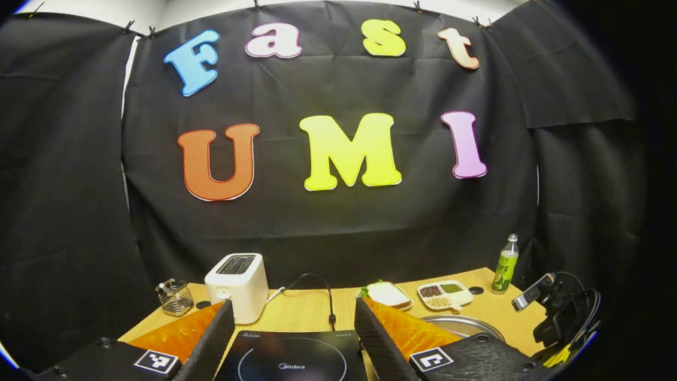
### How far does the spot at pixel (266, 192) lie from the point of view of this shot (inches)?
29.3

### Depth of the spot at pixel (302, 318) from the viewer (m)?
0.531

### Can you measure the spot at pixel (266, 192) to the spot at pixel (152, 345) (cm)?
70.5

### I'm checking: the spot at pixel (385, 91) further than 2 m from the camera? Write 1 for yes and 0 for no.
0

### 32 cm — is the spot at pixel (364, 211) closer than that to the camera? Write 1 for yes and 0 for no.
0

